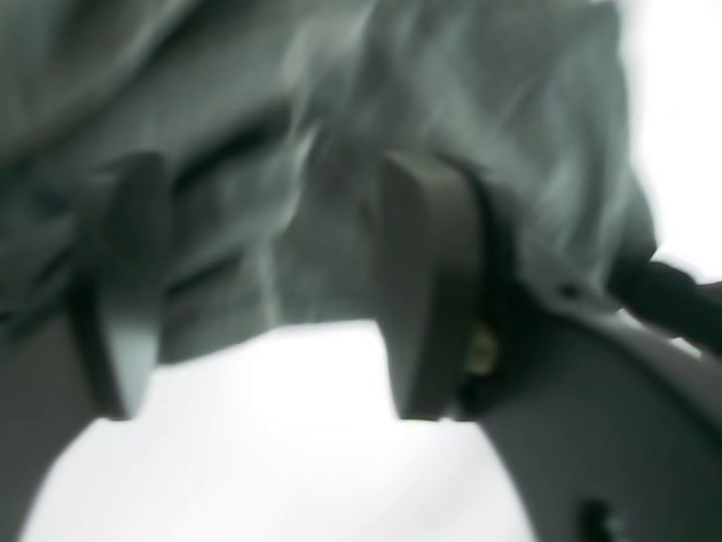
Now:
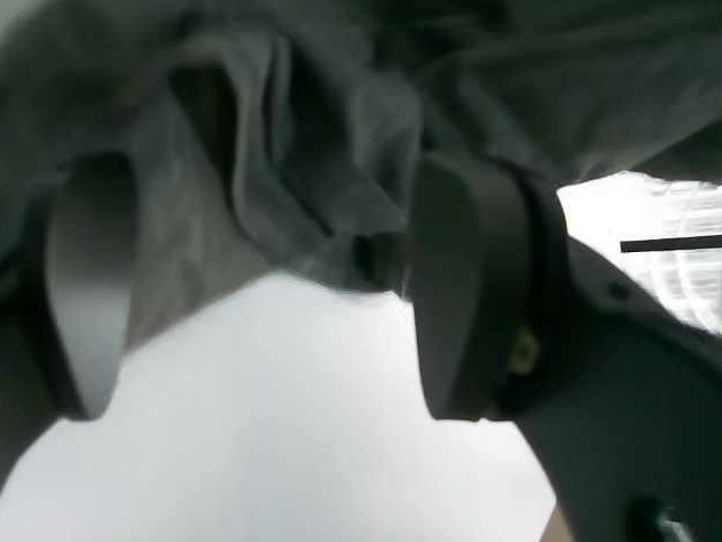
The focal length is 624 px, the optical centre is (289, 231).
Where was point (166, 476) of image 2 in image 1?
[480, 442]
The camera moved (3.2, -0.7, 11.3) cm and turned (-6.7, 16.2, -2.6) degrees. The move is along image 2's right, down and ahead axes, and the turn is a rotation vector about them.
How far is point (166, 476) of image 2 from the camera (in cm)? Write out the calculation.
Same point in image 1: (480, 442)
Lens distortion: small
With the camera's turn undone = (480, 442) rotated by (6.7, -16.2, 2.6) degrees = (287, 360)
Disparity in x = 287 − 166 = 121 px
Pixels from centre = 287 − 289 = -2 px
Depth = (focal length × move right − pixels from centre × move ahead) / disparity = (624 × 3.2 − (-2) × 11.3) / 121 = (1996.8 − (-22.6)) / 121 = 2019.4 / 121 = 16.7 cm
